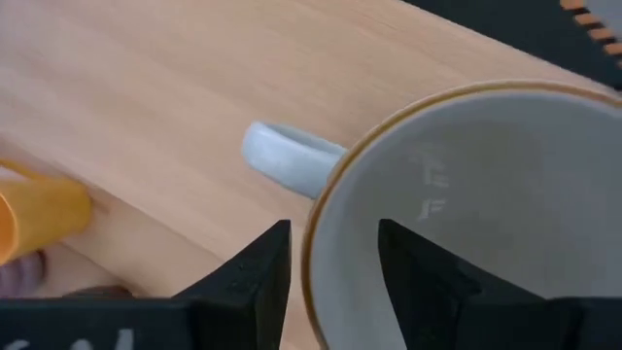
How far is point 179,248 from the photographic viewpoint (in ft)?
1.30

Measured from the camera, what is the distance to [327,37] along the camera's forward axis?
0.19 meters

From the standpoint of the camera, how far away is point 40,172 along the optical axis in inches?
16.88

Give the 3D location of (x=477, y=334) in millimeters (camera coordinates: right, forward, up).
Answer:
(30, 55, -28)

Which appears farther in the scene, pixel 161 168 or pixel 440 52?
pixel 161 168

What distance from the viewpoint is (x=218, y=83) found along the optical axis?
20.6 centimetres

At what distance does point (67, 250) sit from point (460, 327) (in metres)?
0.53

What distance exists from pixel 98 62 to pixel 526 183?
0.27 m

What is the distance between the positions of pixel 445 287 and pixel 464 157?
0.07 metres

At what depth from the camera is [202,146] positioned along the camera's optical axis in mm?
213

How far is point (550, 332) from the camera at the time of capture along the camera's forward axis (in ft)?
0.13

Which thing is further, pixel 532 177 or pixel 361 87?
pixel 361 87

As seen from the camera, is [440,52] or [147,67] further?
[147,67]

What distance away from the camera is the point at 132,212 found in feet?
1.33

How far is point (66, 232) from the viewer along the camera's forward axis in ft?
1.26

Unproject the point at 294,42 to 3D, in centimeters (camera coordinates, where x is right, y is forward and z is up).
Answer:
(-0.8, 19.3, 8.2)

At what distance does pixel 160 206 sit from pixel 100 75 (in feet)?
0.34
